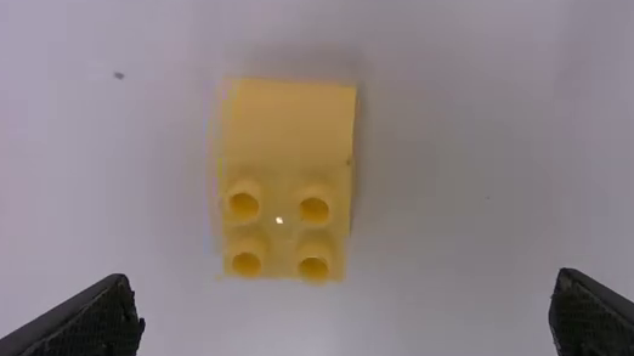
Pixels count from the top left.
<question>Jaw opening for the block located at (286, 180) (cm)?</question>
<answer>To grasp the block located at (286, 180), the gripper must open about 3 centimetres.</answer>
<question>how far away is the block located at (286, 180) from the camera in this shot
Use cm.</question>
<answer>The distance between the lens and the block located at (286, 180) is 11 centimetres.</answer>
